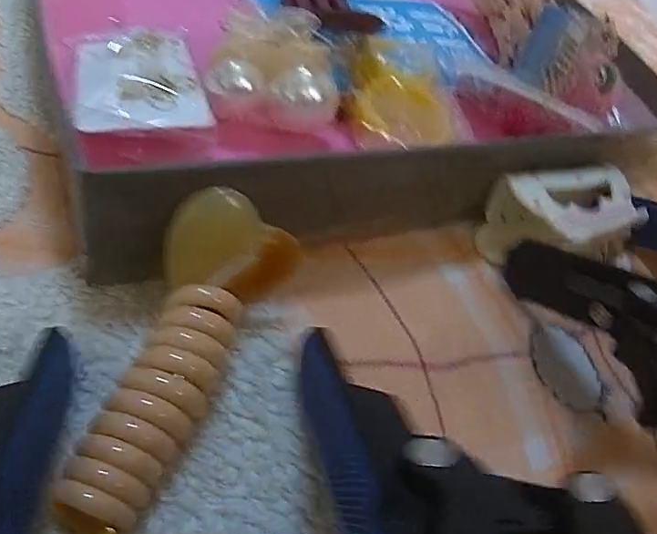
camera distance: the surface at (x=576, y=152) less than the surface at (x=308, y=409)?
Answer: No.
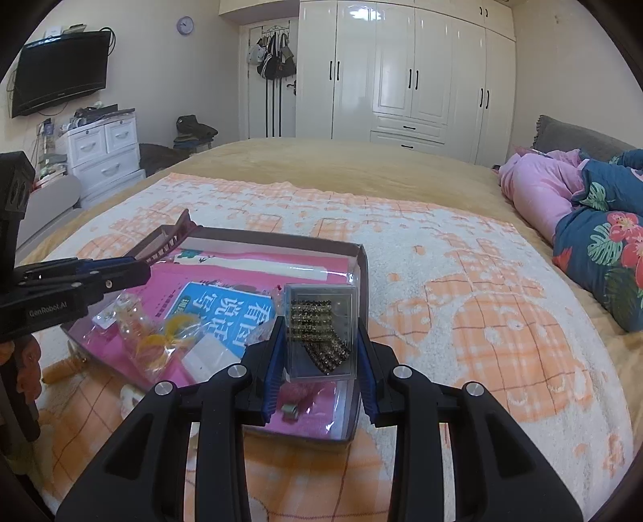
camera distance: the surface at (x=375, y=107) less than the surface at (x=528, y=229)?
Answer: No.
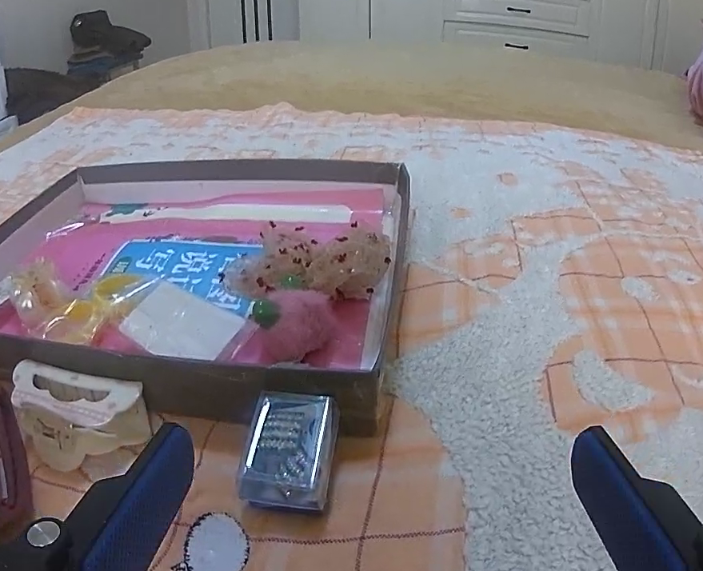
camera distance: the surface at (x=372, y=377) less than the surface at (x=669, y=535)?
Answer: No.
